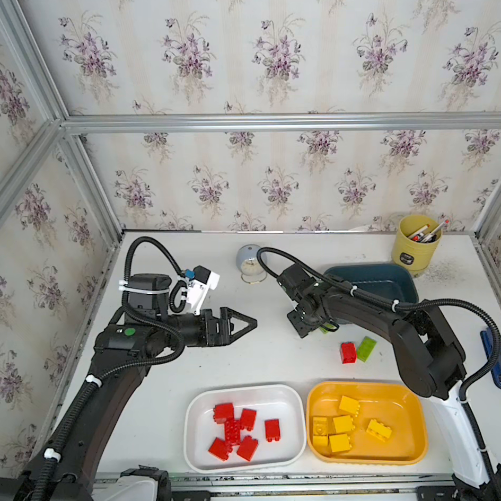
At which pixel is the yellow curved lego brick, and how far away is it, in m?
(319, 426), 0.851 m
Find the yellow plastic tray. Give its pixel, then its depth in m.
(349, 423), 0.829 m
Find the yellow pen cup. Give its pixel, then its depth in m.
(418, 238), 1.082 m
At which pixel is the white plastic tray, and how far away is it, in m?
(226, 428), 0.814 m
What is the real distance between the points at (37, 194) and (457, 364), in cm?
95.8
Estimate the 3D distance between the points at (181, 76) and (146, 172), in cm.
30.8
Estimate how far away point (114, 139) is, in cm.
107.5
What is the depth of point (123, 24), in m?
0.863
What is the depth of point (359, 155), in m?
1.112
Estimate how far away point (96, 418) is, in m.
0.457
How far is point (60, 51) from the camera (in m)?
0.901
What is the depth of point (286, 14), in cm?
85.7
